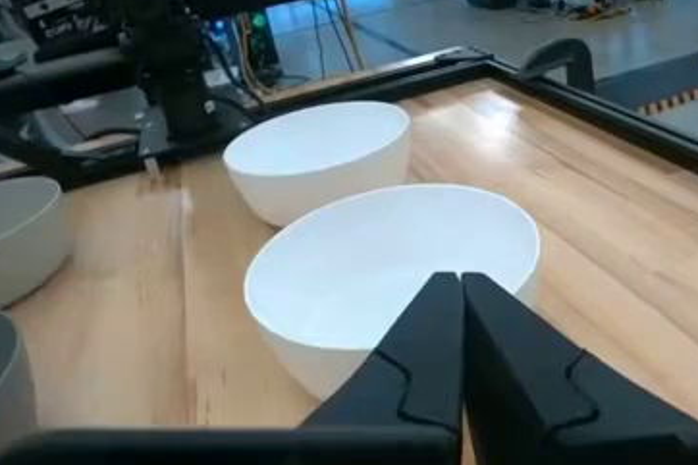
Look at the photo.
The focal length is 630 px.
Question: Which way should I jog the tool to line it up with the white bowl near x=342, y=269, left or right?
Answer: left

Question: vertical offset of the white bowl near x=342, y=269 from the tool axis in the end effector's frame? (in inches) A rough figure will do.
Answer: 5 inches down

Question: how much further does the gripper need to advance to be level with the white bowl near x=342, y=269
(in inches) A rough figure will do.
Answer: 10 inches

